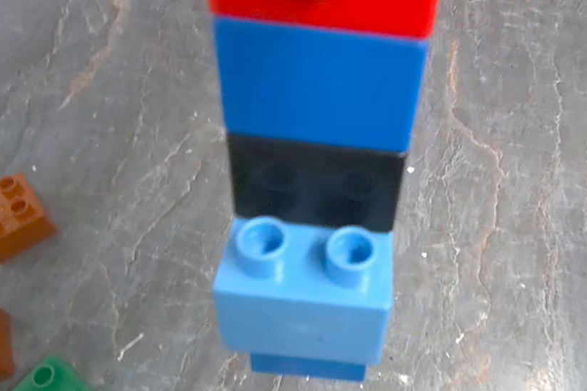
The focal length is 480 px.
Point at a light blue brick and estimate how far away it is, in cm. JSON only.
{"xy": [305, 280], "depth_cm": 8.5}
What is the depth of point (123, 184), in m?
0.290
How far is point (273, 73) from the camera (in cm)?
7.3
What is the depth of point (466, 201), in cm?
31.5
